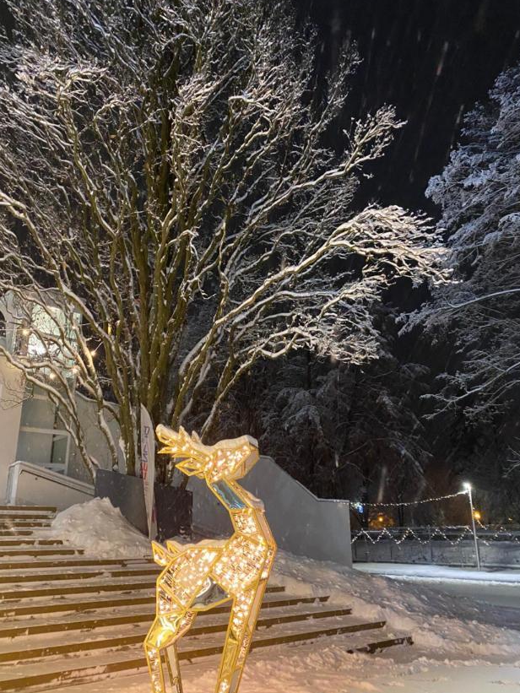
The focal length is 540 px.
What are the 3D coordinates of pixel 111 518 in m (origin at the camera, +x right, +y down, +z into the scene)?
(-2.68, 3.12, 9.81)

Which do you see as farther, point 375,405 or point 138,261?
point 375,405

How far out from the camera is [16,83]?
10353 mm

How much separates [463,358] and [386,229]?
760 cm

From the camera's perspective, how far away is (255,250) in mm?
17478

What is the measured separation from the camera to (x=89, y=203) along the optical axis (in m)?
11.0

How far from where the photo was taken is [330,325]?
11.7m

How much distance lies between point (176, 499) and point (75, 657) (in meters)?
5.42

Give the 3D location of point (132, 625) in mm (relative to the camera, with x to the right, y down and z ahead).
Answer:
(-1473, 3216, 6253)

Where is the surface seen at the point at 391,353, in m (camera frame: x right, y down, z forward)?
(5.89, 0.30, 24.36)

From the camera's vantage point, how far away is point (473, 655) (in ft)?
20.9

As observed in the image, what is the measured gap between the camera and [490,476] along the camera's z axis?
31236 millimetres

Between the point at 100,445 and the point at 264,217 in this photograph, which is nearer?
the point at 264,217

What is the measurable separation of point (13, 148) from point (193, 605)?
11.4 m

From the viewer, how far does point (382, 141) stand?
1109 centimetres

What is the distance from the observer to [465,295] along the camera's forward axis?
43.8ft

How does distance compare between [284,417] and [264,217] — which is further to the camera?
[284,417]

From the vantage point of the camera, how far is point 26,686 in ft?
15.1

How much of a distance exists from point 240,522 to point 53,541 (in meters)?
6.22

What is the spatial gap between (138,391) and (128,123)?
5.36 metres

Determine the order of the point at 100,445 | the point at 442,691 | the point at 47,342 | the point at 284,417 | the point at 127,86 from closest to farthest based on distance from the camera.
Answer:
the point at 442,691, the point at 127,86, the point at 47,342, the point at 100,445, the point at 284,417

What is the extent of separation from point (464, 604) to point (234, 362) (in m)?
6.20

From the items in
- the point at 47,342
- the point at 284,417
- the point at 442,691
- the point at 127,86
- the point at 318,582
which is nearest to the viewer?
the point at 442,691
